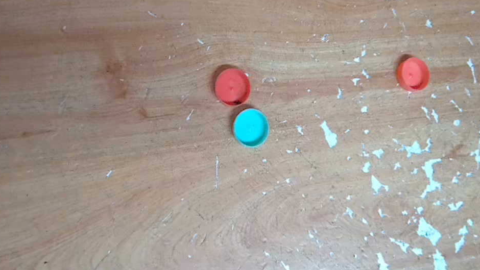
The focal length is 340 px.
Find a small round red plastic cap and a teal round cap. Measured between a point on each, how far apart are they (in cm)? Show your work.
Small round red plastic cap: at (231, 80), depth ≈ 25.7 cm
Teal round cap: at (252, 129), depth ≈ 25.5 cm
Gap across the image ≈ 3.7 cm
Depth gap = 25.7 - 25.5 = 0.2 cm
Straight-line distance = √(gap across the image² + depth gap²) = √(3.7² + 0.2²) = 3.7 cm
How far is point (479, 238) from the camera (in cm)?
28.9
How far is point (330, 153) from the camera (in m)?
0.270
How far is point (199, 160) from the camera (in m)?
0.249
